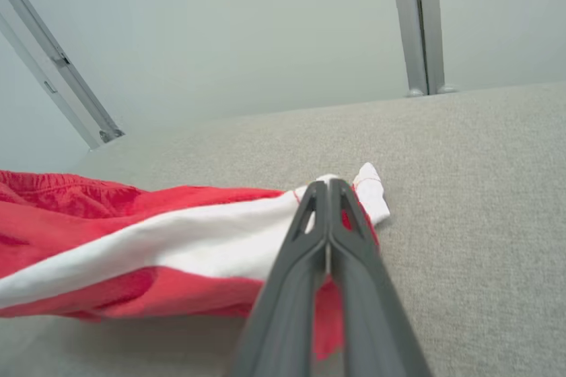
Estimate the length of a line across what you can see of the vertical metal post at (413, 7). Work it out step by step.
Real span ≈ 7.4 cm
Opposite edges: (397, 9), (439, 5)
Span in pixels = sqrt((439 - 397)^2 + (9 - 5)^2) = 42 px
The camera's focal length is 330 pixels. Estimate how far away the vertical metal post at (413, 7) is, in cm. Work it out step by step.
Depth = focal length * real span / span in pixels = 330 * 7.4 / 42 = 58.1 cm
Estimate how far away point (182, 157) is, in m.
0.446
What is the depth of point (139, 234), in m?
0.146
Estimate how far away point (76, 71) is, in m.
0.990
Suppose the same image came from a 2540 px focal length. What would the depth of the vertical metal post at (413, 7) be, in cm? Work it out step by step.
Depth = focal length * real span / span in pixels = 2540 * 7.4 / 42 = 447.5 cm
